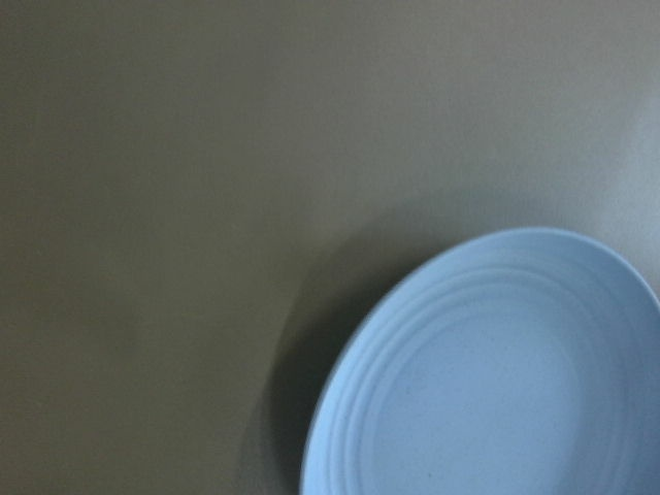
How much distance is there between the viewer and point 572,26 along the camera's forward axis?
254 millimetres

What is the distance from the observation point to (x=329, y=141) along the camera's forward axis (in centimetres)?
21.7

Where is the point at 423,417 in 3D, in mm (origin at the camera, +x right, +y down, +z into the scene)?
(47, 84, 239)

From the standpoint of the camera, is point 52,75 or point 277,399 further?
point 277,399

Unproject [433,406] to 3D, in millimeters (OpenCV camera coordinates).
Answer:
(52, 79, 241)

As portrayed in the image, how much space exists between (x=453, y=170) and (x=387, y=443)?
0.139 m

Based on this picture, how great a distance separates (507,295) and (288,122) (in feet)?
0.464

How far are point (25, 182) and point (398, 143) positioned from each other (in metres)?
0.156

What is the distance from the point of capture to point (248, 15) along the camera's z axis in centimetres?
19.8

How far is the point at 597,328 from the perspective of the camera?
0.880 ft

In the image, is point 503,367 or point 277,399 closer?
point 277,399

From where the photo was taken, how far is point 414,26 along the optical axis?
22.5cm

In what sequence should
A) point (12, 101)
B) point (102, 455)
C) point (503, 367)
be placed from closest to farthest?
point (12, 101) → point (102, 455) → point (503, 367)

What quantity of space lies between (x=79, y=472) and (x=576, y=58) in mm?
312

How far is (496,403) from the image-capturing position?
0.835 feet

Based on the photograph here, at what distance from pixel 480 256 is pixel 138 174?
0.509ft

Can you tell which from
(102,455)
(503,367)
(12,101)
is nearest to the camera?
(12,101)

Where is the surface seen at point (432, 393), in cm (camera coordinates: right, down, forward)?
(5.1, 7.2, 24.0)

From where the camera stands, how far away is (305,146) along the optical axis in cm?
21.3

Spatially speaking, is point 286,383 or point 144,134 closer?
point 144,134

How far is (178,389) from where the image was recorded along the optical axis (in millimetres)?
206

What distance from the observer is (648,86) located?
27.5 cm

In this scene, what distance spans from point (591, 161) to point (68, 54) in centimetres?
26.0
